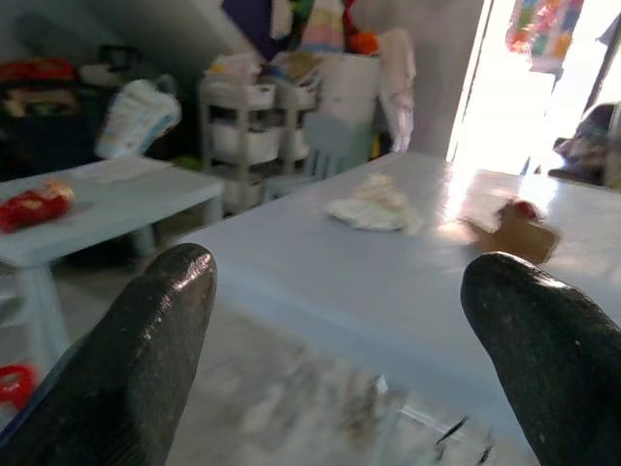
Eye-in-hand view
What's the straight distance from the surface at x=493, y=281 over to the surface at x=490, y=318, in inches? Approximately 0.3 in.
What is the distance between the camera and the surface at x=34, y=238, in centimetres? 96.0 cm or so.
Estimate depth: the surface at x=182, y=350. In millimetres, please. 77 mm from the camera.
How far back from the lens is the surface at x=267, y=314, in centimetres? The depth is 35.0 cm.
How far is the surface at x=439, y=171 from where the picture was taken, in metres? That's 0.853 m.
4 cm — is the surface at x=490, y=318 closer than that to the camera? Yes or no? no
